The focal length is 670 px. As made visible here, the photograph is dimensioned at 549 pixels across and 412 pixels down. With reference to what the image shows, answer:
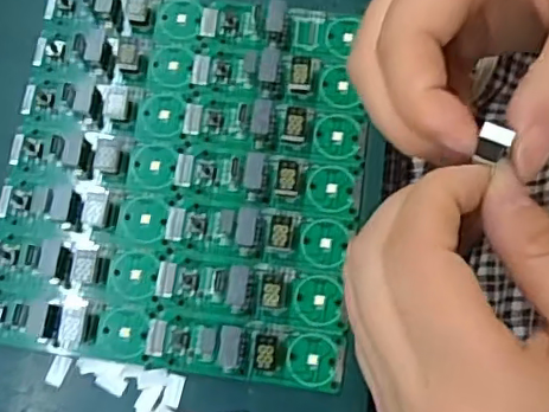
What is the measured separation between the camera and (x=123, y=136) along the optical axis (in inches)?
10.33

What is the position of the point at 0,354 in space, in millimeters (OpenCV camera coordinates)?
(-101, 55, 243)

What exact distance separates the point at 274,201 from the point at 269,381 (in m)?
0.07

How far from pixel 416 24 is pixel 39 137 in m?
0.15

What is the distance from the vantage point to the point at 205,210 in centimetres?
25.7

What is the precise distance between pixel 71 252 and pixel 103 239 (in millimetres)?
13

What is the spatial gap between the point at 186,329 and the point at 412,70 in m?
0.12

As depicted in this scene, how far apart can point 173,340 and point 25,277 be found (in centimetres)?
6.1

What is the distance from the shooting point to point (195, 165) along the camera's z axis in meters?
0.26

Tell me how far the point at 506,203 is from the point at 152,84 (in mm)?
150

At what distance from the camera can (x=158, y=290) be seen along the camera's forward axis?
0.816 feet

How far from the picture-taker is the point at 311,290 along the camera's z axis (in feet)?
0.82

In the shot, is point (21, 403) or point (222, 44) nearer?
point (21, 403)

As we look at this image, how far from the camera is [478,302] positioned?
16.3cm

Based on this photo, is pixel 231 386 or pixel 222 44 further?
pixel 222 44

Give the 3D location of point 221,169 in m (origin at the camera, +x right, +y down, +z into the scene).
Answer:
(-0.021, -0.014, 0.261)

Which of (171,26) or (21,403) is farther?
(171,26)

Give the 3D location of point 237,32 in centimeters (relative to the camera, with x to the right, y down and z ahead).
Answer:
(-1.5, -7.1, 27.5)

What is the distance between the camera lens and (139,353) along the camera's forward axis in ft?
0.80

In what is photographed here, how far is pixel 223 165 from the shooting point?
0.26 metres

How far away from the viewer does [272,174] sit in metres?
0.26
